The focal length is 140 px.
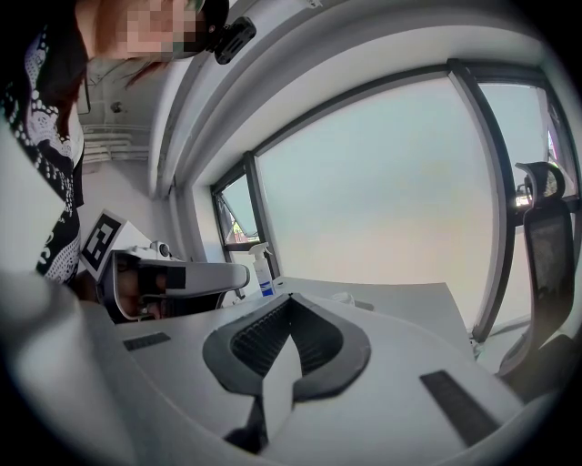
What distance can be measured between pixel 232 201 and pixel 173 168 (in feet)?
2.70

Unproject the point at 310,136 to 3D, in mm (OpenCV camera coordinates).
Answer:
(124, -663, 877)

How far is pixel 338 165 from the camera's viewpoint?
810 mm

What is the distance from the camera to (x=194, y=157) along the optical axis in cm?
125.6

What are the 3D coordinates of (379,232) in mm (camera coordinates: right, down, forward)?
(513, 17, 742)

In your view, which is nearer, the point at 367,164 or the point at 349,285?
the point at 349,285

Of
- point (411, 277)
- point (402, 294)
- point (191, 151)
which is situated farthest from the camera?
point (191, 151)

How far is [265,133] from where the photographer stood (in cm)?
92.4

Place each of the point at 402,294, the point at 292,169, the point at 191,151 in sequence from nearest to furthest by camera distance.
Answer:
the point at 402,294 → the point at 292,169 → the point at 191,151

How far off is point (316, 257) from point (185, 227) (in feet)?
7.14

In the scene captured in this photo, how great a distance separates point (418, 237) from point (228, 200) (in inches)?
76.61

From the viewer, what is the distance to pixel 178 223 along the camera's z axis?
184.7cm

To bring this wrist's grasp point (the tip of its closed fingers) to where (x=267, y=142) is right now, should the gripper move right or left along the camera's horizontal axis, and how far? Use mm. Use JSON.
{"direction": "left", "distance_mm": 201}

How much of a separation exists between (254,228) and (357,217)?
1.07 meters

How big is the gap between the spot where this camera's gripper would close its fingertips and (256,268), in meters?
0.47

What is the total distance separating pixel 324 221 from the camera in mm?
945

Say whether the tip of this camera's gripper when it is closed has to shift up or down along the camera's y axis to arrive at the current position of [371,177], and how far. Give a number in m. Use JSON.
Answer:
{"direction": "up", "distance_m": 0.359}

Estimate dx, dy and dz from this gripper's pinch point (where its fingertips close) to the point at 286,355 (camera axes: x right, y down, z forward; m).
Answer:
(-0.008, 0.245, 0.154)

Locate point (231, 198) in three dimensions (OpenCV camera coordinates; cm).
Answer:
(-78.8, -39.3, 165.6)

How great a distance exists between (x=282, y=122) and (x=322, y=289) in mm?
1067

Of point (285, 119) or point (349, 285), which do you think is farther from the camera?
point (285, 119)

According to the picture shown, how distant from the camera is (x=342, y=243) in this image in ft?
2.94

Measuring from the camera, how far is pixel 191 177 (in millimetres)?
1484

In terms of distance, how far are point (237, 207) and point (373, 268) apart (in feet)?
5.01

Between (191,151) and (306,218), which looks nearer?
(306,218)

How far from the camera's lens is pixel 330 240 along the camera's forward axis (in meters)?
0.94

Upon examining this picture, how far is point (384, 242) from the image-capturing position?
734mm
